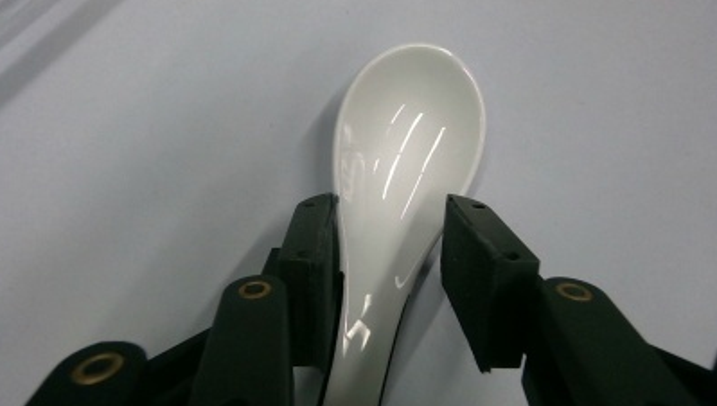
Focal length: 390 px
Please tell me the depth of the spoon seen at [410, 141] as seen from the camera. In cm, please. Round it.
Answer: 10
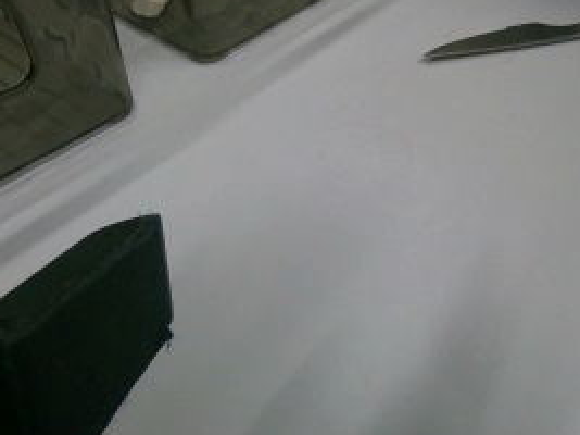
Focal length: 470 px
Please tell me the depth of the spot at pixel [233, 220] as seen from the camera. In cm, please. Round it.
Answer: 17
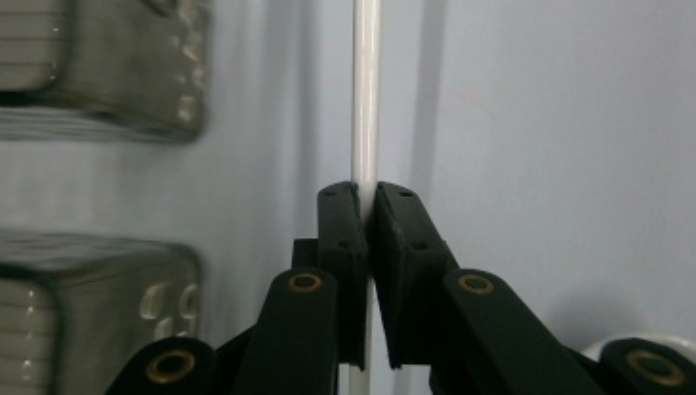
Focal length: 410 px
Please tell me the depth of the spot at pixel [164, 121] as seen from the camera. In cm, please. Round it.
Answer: 13
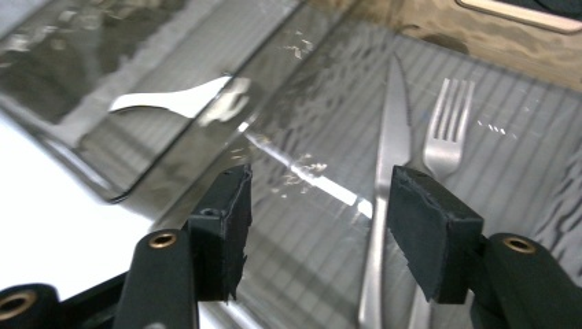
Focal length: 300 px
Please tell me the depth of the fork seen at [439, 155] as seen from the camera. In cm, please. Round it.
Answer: 20
